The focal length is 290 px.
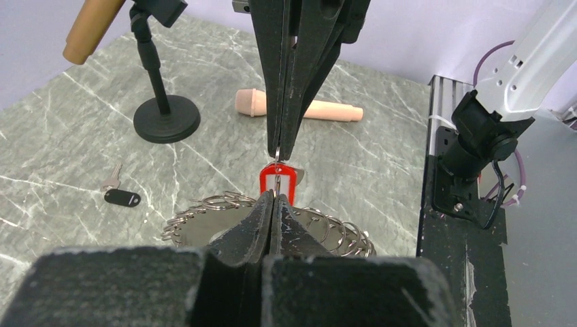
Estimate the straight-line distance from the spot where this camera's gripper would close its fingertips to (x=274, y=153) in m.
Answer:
0.026

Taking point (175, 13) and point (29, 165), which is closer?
point (175, 13)

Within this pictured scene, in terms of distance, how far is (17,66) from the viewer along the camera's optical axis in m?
0.496

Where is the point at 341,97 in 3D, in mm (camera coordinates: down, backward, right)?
(-141, -609, 111)

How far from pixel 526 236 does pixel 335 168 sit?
30.4 centimetres

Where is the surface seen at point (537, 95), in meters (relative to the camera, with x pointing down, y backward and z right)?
(-0.084, -0.349, 0.300)

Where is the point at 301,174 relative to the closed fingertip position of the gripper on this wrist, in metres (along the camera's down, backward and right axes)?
(-0.003, -0.305, 0.027)

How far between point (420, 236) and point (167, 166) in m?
0.396

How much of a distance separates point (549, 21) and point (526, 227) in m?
0.299

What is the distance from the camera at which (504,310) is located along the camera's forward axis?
0.364 metres

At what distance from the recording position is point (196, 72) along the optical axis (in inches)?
24.13

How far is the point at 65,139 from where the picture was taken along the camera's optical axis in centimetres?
46.9

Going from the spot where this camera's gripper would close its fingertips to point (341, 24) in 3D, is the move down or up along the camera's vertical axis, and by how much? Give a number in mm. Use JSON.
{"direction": "up", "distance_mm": 93}

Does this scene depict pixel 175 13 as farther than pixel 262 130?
No

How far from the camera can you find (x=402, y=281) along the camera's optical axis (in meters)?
0.032

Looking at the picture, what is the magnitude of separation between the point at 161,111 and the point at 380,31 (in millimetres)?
506

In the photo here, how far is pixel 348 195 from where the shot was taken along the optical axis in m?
0.455

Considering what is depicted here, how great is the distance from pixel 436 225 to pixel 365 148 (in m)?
0.169

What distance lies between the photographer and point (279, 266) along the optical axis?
3.4 cm

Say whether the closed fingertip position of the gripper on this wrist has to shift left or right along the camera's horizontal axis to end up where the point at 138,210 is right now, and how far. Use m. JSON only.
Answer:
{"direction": "left", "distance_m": 0.201}

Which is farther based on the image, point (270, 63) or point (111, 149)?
point (111, 149)

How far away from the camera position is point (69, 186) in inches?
16.45

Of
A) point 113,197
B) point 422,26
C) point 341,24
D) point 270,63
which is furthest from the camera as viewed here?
point 422,26

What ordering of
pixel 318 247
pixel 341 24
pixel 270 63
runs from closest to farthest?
pixel 318 247
pixel 270 63
pixel 341 24

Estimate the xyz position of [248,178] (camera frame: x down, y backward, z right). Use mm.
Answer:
(21, -458, -62)

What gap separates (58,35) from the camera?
1.775ft

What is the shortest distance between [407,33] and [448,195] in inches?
15.36
